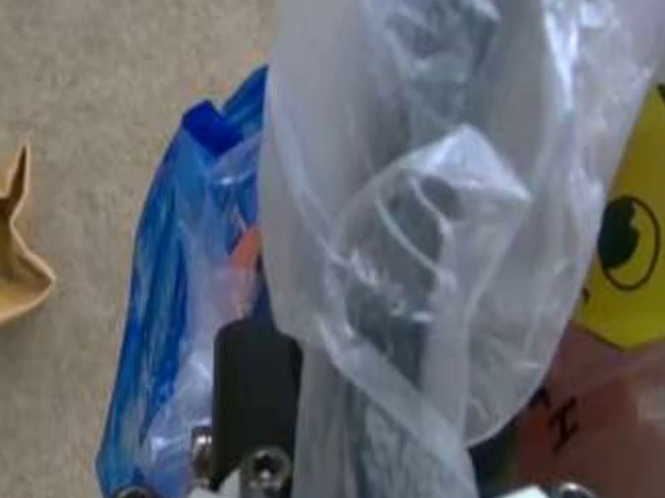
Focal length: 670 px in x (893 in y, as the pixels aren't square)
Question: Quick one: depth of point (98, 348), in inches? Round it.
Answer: 18 inches

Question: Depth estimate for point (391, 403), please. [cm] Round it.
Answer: 8 centimetres

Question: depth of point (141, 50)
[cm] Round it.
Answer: 55 centimetres

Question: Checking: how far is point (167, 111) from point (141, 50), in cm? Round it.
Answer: 4 centimetres

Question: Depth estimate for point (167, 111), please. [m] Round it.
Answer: 0.55 metres

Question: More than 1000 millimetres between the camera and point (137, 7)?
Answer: no

